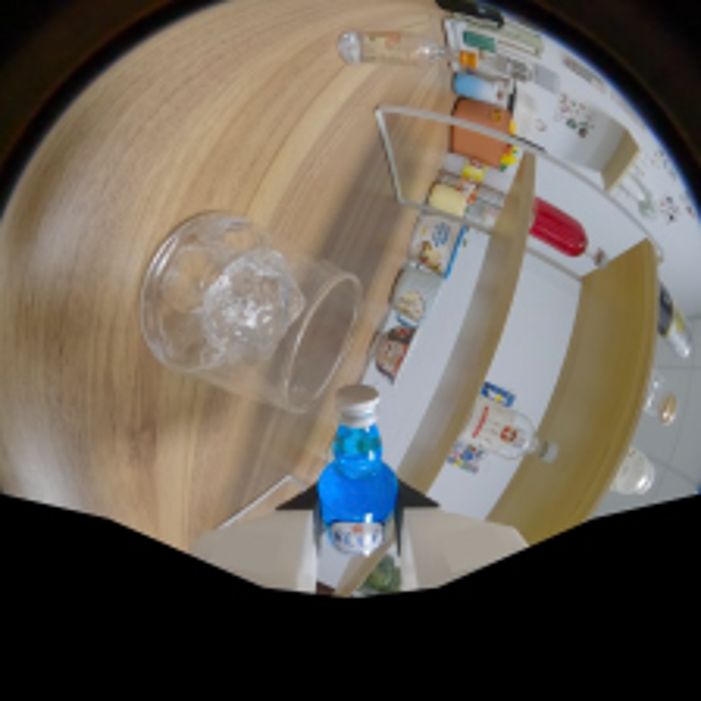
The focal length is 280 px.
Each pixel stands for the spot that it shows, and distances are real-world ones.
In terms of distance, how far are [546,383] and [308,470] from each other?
6.526 ft

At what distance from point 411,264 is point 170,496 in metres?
0.62

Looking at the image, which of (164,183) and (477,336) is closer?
(164,183)

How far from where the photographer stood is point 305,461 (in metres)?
0.48

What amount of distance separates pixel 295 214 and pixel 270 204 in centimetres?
3.0

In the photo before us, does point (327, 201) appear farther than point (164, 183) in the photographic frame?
Yes

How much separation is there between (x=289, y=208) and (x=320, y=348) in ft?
0.33

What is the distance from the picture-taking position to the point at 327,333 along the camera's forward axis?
14.0cm

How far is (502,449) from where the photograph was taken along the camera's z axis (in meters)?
0.17

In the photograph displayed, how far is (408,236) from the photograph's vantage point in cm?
52.1

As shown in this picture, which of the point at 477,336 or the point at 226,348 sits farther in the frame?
the point at 477,336

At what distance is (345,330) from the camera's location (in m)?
0.14

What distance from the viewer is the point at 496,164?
51.9 cm

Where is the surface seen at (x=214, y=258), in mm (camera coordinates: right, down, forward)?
(-49, -34, 85)

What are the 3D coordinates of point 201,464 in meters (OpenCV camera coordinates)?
(-0.118, 0.089, 0.181)

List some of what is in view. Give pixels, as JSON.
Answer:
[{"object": "clear glossy bottle", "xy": [383, 48]}]

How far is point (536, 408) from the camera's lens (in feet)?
5.67

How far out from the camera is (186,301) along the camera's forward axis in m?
0.08
